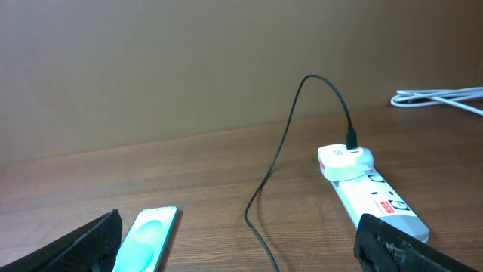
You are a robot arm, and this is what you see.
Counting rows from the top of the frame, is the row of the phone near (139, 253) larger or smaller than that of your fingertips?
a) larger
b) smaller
a)
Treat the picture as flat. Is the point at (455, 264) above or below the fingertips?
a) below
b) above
a)
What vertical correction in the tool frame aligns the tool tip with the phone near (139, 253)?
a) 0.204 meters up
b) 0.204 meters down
b)
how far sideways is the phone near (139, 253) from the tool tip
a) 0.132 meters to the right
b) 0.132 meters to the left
b)
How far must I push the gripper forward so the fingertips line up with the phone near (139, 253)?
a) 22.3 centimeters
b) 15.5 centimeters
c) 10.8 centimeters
b)
